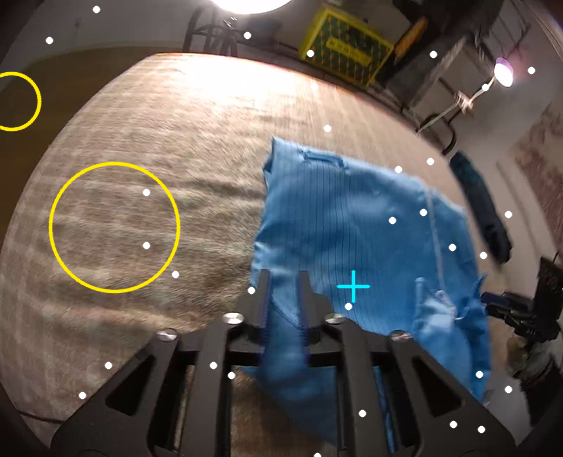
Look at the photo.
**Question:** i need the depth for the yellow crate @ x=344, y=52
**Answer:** 67.1 cm, roughly.

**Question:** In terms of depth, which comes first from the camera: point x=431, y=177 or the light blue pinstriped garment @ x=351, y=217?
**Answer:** Looks like the light blue pinstriped garment @ x=351, y=217.

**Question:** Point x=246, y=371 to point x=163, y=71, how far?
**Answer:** Looks like 44.0 cm.

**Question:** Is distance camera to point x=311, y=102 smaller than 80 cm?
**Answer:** Yes

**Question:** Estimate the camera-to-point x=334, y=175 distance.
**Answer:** About 19.5 cm.

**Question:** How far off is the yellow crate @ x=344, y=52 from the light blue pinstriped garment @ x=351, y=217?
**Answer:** 88.7 cm

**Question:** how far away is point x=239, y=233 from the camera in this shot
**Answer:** Approximately 17.8 cm.

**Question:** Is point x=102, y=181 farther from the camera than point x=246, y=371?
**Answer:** Yes

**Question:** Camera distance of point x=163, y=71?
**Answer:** About 27.0 cm.

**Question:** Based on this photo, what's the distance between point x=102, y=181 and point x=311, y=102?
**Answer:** Just about 33.2 cm.

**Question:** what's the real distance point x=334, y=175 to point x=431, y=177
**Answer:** It comes to 34.2 cm.

